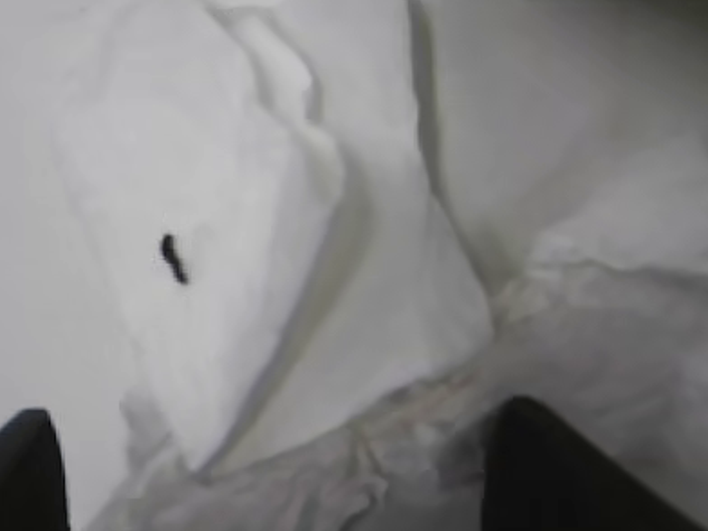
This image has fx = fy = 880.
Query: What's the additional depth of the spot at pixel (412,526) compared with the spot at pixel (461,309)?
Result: 3.1 cm
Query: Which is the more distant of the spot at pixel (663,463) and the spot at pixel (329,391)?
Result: The spot at pixel (663,463)
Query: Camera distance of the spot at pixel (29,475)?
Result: 10.1 cm
